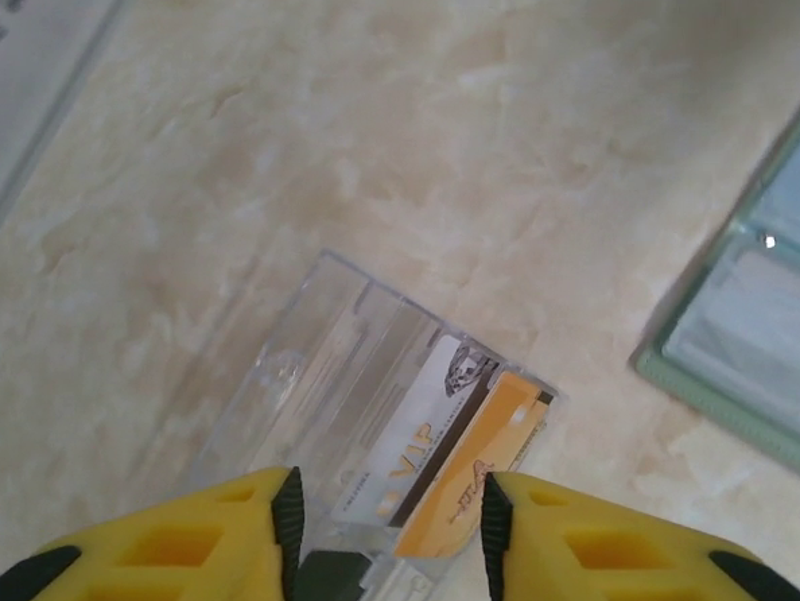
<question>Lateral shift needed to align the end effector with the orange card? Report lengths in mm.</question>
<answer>right 42</answer>
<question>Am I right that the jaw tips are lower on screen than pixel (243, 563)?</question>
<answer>no</answer>
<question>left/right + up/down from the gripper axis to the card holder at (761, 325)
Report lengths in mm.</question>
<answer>right 158, down 35</answer>
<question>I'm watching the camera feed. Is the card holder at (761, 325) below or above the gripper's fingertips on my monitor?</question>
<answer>above</answer>
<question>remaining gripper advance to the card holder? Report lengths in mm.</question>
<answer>129</answer>
